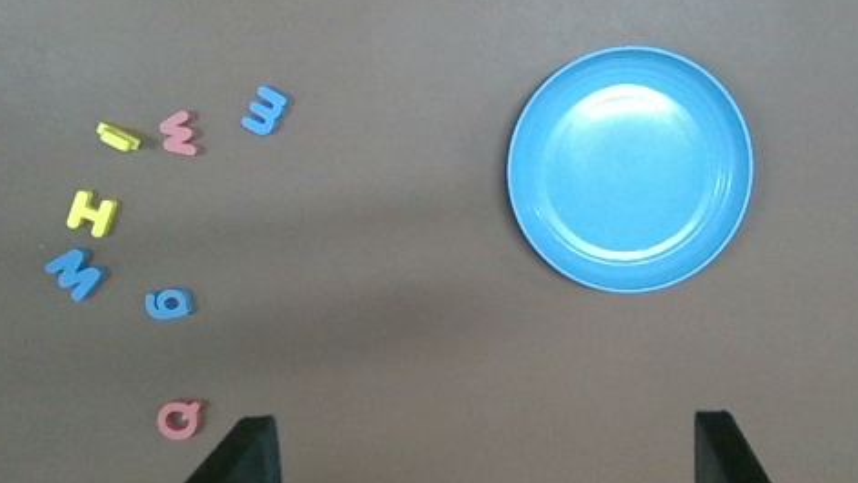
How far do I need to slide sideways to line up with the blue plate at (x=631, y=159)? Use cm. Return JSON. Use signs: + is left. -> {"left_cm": -9.3}
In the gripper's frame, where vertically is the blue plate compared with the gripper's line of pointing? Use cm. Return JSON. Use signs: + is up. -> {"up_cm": 1.7}
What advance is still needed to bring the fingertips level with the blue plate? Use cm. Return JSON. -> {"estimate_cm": 42.3}
